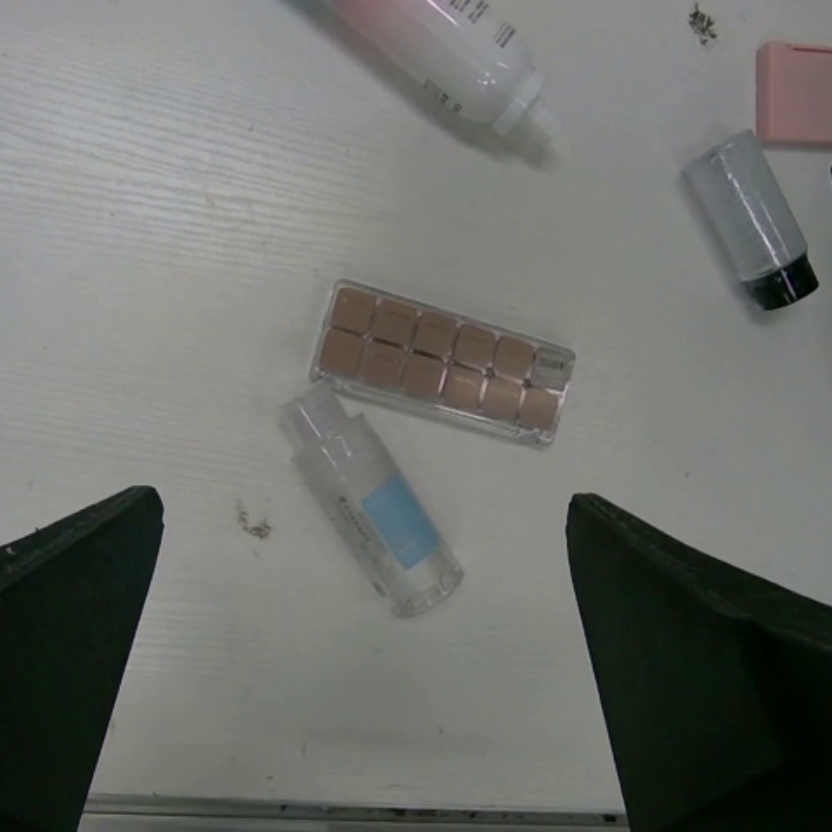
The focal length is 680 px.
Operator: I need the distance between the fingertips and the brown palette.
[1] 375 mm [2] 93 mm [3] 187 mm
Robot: 3
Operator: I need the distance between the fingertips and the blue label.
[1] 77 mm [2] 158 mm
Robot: 2
